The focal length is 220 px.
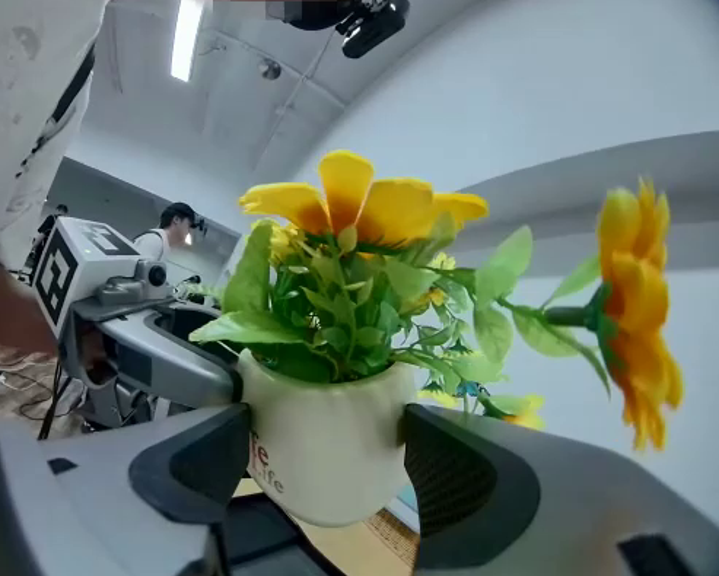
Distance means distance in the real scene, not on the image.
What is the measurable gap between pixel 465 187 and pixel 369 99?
141.4 cm

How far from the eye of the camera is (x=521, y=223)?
501mm

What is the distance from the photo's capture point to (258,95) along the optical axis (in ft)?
5.995

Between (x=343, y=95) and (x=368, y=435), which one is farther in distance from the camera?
(x=343, y=95)

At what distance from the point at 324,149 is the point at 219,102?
1.720m

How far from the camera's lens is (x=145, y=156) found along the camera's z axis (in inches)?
71.34

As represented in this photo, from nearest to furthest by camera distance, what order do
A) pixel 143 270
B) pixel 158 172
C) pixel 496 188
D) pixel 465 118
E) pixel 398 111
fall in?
1. pixel 143 270
2. pixel 496 188
3. pixel 465 118
4. pixel 398 111
5. pixel 158 172

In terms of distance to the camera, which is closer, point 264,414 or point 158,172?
point 264,414

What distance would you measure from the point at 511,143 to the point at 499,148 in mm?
28

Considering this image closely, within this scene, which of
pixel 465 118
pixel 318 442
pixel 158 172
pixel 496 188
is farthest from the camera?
pixel 158 172

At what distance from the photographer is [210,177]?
2430 millimetres

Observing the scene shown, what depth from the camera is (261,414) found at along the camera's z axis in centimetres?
7.6

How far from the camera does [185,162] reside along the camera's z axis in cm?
219.2

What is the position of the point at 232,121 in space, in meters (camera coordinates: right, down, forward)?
(-1.555, -2.187, 2.177)

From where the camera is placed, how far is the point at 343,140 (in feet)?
4.442

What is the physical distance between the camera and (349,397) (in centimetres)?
7.3

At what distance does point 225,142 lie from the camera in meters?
2.519

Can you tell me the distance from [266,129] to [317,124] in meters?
0.845

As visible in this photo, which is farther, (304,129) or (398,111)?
(304,129)

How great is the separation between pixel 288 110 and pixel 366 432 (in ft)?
8.442

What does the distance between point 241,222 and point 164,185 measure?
115.3 centimetres

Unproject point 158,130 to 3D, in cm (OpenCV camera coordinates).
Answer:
(-261.5, -220.5, 187.5)

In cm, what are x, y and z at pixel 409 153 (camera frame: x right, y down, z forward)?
(17.7, -45.2, 69.0)
